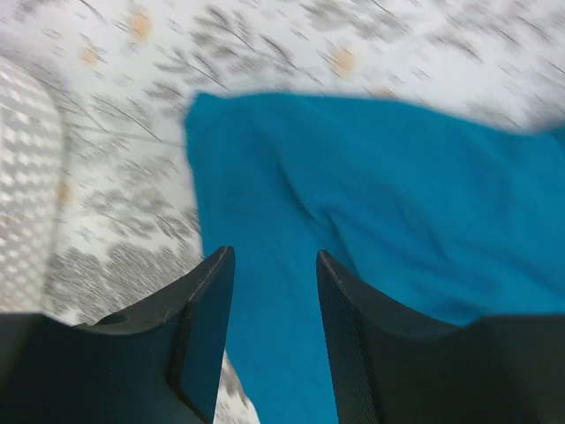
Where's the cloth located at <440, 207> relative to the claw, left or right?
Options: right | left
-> right
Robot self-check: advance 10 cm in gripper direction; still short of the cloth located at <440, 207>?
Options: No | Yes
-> No
